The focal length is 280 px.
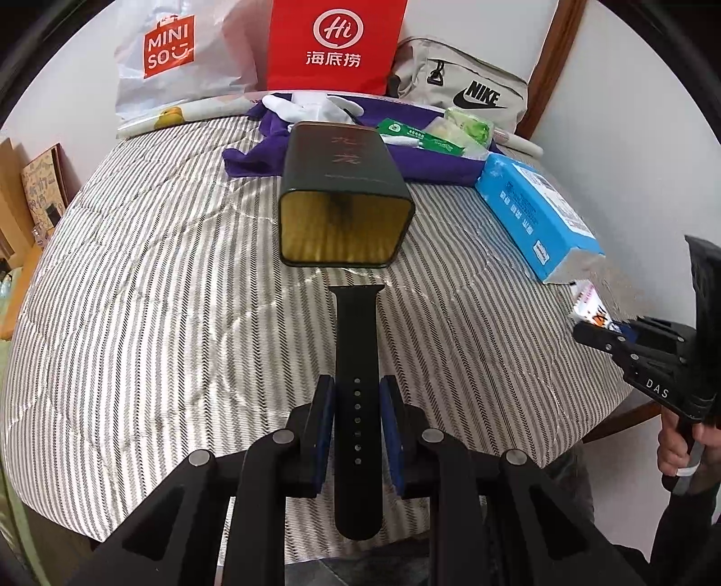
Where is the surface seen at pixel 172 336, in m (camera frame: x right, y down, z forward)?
(-0.112, 0.014, 0.143)

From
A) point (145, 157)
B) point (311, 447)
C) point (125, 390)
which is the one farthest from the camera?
point (145, 157)

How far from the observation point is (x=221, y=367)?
140mm

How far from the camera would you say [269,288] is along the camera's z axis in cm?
17.3

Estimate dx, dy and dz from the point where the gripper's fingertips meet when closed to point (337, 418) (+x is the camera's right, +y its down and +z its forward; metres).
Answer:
(-0.008, 0.011, -0.017)

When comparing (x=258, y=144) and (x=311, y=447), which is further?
(x=258, y=144)

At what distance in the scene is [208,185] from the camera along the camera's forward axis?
8.81 inches

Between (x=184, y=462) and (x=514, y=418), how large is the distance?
0.184m

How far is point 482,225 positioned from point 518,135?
2.267ft

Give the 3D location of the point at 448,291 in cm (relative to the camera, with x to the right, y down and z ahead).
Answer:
(7.0, -1.6, 20.0)

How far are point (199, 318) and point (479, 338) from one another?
0.188 metres

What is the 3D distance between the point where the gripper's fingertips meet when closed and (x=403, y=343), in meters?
0.052

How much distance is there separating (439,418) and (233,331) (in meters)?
0.132

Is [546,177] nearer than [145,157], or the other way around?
[145,157]

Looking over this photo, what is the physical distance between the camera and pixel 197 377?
0.134 metres

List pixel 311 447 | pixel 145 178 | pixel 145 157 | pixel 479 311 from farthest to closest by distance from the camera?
pixel 145 157
pixel 145 178
pixel 479 311
pixel 311 447

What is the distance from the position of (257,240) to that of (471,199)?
9.61 inches

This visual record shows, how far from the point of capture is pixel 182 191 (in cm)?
21.4

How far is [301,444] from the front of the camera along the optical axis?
3.06 inches

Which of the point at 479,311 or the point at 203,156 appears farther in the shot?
the point at 203,156

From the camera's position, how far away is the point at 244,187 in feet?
0.748

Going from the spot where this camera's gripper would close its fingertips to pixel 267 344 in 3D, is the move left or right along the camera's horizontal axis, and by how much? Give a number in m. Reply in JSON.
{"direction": "left", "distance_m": 0.051}

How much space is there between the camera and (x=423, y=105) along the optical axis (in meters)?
0.391

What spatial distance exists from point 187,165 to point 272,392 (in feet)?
0.911

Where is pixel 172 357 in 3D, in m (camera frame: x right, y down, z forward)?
(-0.108, 0.026, 0.136)

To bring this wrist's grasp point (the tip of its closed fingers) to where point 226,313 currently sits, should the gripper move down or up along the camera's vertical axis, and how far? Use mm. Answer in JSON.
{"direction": "up", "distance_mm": 34}

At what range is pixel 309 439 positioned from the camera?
8.0 cm
